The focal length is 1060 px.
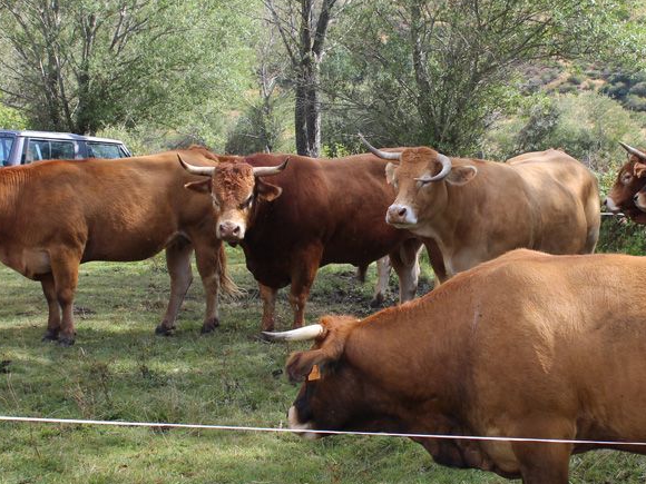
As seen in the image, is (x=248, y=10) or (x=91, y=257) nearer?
(x=91, y=257)

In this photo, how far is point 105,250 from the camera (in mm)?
11072

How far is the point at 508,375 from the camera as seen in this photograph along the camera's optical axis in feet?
14.8

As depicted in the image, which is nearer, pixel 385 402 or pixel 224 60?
pixel 385 402

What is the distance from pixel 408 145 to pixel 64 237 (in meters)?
11.0

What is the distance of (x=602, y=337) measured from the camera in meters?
4.46

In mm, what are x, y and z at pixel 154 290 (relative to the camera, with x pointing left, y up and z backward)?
(2172, -637, -13944)

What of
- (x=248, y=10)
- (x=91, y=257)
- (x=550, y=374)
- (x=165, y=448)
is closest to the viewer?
(x=550, y=374)

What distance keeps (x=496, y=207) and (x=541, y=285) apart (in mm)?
5118

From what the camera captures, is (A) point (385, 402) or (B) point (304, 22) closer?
(A) point (385, 402)

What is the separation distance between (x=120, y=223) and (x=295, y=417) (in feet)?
20.5

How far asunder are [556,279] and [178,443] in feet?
10.8

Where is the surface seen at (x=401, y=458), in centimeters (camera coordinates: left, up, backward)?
(-49, -135, -654)

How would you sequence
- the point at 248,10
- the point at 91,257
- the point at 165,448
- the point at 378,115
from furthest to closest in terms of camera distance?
the point at 248,10, the point at 378,115, the point at 91,257, the point at 165,448

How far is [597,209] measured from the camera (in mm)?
11268

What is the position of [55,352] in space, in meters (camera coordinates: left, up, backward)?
(2.46, -1.02, -9.99)

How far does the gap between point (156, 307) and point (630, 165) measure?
224 inches

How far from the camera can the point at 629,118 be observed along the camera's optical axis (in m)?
45.5

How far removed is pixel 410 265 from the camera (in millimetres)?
11598

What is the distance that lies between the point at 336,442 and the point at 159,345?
150 inches

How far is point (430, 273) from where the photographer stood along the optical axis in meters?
14.3

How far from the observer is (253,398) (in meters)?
8.10

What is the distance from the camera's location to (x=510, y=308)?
4.61 m
